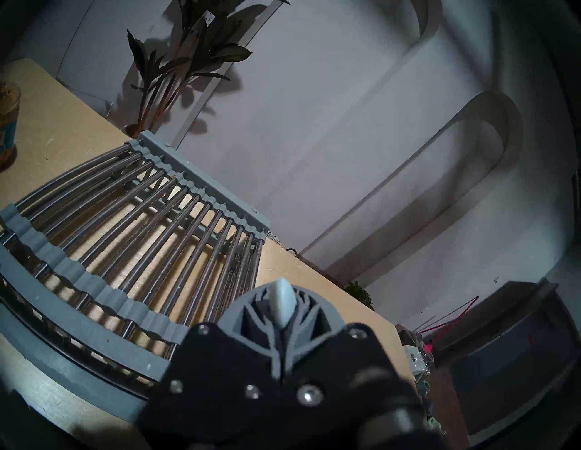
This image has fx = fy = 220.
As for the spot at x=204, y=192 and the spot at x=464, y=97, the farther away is the spot at x=464, y=97.
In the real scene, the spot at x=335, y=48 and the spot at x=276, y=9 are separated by 0.4 m, point to point.
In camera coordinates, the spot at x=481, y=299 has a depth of 2.6 m.
